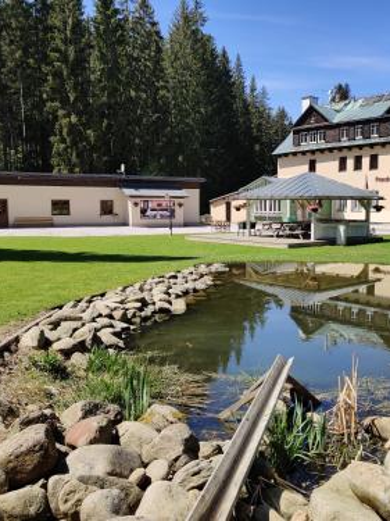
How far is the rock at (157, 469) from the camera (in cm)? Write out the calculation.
Edges: (145, 470), (170, 470)
Real size ≈ 21.3 cm
Size in the image = 170 - 145 = 25 px
Focal length ≈ 550 px
Distance from the camera = focal length * real size / size in the image = 550 * 21.3 / 25 = 468.6 cm
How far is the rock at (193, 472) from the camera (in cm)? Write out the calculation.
Edges: (172, 481), (220, 455)
Real size ≈ 45.7 cm
Size in the image = sqrt((220 - 172)^2 + (481 - 455)^2) = 55 px
Distance from the camera = focal length * real size / size in the image = 550 * 45.7 / 55 = 457.0 cm
